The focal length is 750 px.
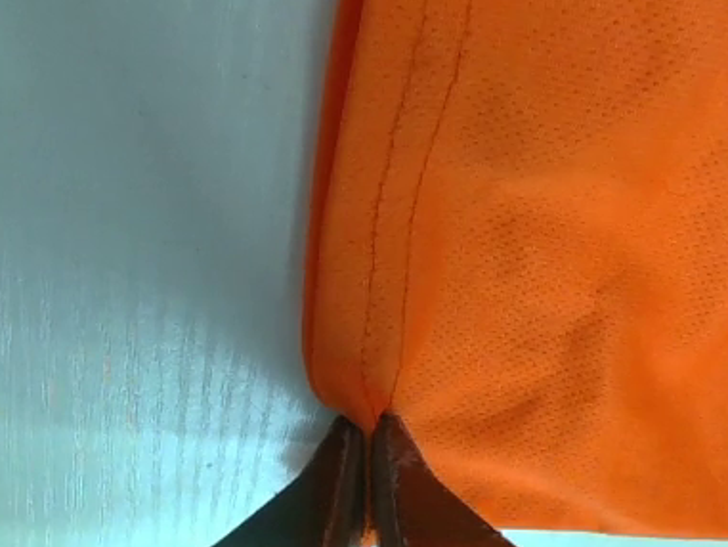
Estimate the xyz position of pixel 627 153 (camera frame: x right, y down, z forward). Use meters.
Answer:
(0.043, -0.019, 0.122)

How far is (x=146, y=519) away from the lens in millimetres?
150

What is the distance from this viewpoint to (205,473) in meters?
0.146

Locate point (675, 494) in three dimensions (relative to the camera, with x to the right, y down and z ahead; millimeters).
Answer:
(70, 50, 162)

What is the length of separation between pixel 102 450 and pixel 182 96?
71 mm

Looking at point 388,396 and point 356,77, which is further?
point 388,396

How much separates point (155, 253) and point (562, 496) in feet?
0.320

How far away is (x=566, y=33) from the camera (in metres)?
0.112

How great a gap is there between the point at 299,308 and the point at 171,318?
0.022 metres

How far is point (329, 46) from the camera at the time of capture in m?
0.108

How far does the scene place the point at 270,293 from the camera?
0.418ft

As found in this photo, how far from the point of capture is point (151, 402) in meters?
0.135

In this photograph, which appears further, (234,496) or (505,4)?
(234,496)

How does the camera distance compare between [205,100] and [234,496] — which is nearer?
[205,100]

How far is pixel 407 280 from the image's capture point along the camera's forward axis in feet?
0.416

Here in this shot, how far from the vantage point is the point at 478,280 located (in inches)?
5.08

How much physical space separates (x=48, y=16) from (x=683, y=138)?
9.7 cm

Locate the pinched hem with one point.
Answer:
(375, 417)
